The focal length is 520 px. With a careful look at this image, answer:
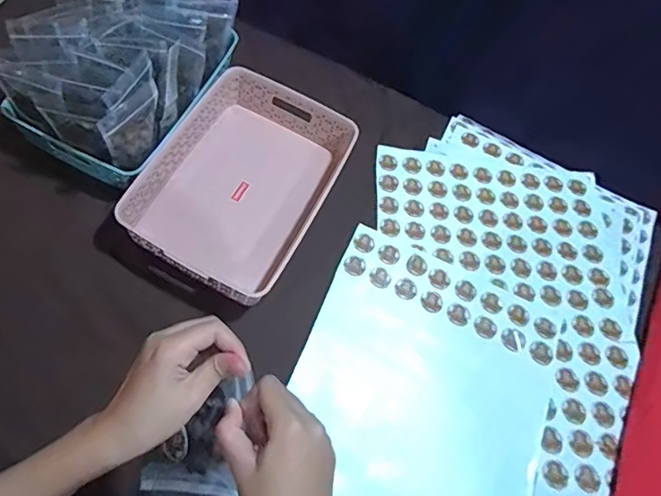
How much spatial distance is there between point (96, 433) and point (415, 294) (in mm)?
496

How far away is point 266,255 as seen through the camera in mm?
740

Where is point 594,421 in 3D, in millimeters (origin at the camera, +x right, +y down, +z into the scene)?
(328, 215, 748)

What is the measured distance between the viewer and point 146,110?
643 millimetres

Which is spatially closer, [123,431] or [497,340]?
[123,431]

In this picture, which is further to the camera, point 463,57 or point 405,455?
point 463,57

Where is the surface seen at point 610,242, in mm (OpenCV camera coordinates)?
(421, -15, 874)

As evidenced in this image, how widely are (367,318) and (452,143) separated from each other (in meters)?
0.342

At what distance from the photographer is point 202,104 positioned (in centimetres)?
75.1

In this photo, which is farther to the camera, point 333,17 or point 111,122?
point 333,17

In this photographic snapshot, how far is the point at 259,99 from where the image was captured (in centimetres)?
81.3

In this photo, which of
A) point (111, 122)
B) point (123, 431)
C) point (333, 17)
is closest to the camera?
point (123, 431)

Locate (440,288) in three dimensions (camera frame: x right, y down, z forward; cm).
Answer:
(15.0, 5.3, 78.1)

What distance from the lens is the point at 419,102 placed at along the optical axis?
916mm

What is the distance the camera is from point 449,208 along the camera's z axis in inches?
33.07

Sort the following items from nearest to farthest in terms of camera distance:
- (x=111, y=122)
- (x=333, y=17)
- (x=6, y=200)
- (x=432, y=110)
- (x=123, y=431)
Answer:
(x=123, y=431)
(x=111, y=122)
(x=6, y=200)
(x=333, y=17)
(x=432, y=110)

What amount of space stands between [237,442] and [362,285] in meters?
0.411

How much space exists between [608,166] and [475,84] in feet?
0.811

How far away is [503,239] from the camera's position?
838mm

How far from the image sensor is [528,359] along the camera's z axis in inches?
30.01

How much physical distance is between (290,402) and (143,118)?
0.440 metres

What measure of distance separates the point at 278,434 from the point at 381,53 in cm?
68.2

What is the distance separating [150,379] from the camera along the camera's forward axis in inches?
14.58
